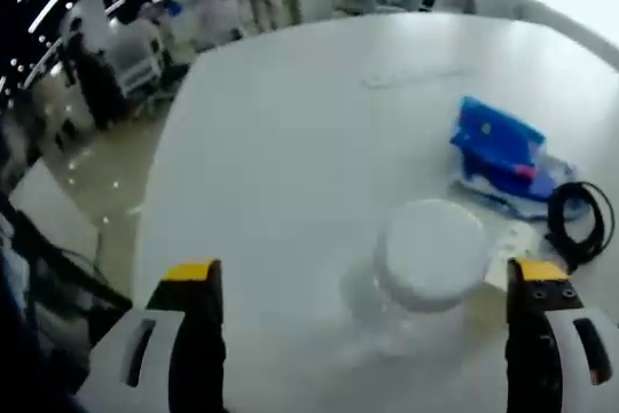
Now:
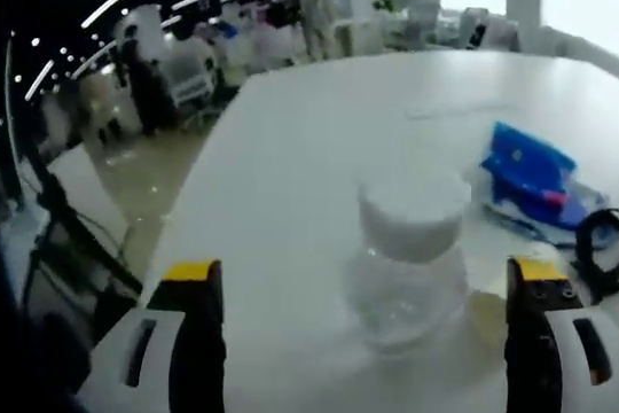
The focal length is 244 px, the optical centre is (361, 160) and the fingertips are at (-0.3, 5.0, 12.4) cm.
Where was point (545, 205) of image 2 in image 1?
[515, 179]
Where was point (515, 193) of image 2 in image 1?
[485, 167]
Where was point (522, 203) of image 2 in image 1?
[492, 177]
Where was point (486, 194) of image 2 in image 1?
[457, 170]
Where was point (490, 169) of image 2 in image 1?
[459, 145]
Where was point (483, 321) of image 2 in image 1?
[470, 302]
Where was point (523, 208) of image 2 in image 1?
[494, 182]
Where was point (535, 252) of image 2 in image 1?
[513, 233]
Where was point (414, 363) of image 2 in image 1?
[409, 351]
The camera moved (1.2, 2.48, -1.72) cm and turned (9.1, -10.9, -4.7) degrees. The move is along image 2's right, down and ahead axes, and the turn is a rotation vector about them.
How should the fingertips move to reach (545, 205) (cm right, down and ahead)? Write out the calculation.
In image 1: (515, 179)
Lens distortion: too large to triangulate
Estimated depth: about 23.5 cm
Right of the camera: about 22.7 cm
Down from the camera: about 5.6 cm
From the fingertips = (right, down, depth) - fingertips = (22.7, 5.6, 23.5) - (-0.3, 5.0, 12.4) = (23.0, 0.6, 11.1) cm
Would closing now pinch that exact spot? no
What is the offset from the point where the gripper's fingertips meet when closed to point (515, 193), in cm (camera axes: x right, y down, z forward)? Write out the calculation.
In image 1: (485, 167)
Lens distortion: too large to triangulate
Estimated depth: about 25.4 cm
Right of the camera: about 18.8 cm
Down from the camera: about 4.0 cm
From the fingertips = (right, down, depth) - fingertips = (18.8, 4.0, 25.4) - (-0.3, 5.0, 12.4) = (19.1, -1.0, 13.0) cm
Would closing now pinch that exact spot? no
